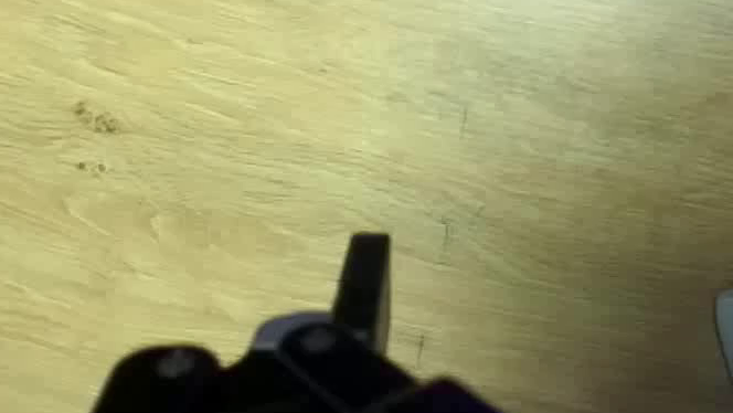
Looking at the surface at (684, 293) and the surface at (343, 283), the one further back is the surface at (684, 293).
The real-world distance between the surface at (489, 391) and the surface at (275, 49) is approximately 19.8 centimeters.
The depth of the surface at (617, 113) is 35.0 centimeters.
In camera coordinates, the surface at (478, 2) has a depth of 35.5 centimeters.
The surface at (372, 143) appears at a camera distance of 38.7 centimeters.
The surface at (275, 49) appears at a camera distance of 38.8 centimeters.
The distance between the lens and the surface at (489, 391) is 40.5 centimeters.
